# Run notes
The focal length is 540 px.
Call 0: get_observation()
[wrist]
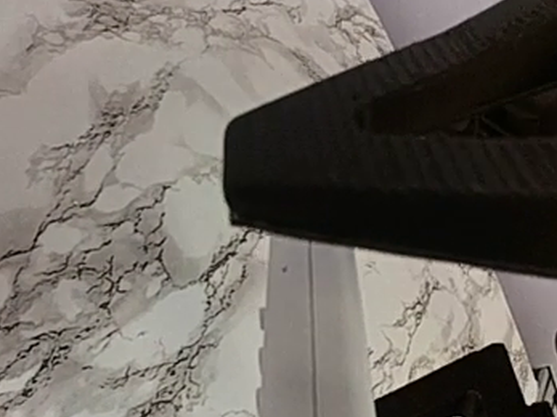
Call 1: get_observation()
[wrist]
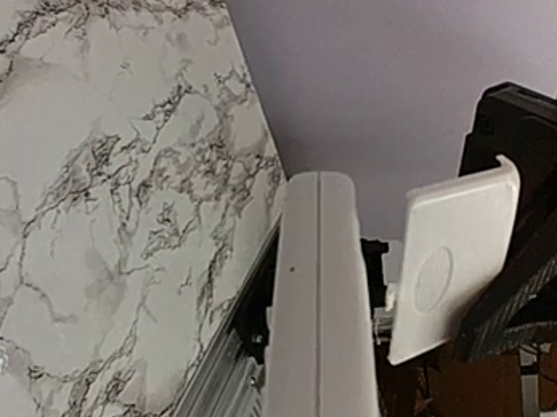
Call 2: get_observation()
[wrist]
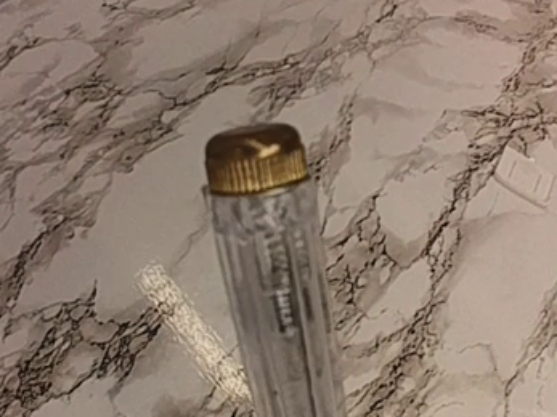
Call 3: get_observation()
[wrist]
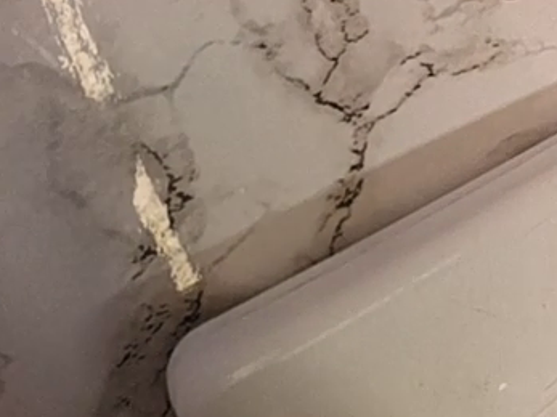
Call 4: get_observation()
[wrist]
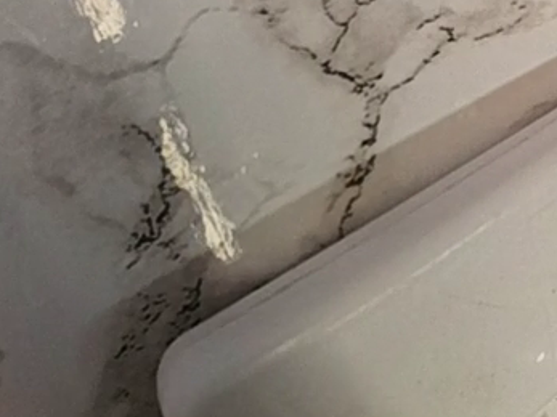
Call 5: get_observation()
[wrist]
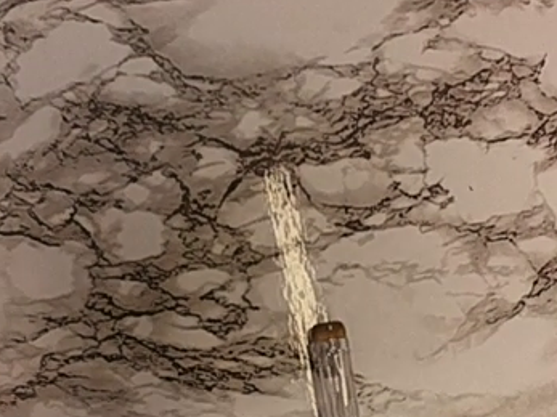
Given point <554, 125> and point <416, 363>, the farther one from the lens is point <554, 125>.
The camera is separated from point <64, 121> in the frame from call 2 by 37.8 centimeters.
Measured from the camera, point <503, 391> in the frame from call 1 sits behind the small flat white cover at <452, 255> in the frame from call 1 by 225.7 centimeters.
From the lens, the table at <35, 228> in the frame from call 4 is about 7.7 centimeters away.
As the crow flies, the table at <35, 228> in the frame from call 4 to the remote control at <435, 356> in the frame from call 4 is 6.6 centimeters.
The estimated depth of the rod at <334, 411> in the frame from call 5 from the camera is 20.2 centimeters.
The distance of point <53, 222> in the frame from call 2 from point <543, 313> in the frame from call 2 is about 34.3 centimeters.
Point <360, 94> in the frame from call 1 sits 70.7 centimeters from the camera.
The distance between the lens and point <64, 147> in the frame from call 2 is 37.0 centimeters.
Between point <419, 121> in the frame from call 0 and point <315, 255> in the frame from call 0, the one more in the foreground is point <419, 121> in the frame from call 0.
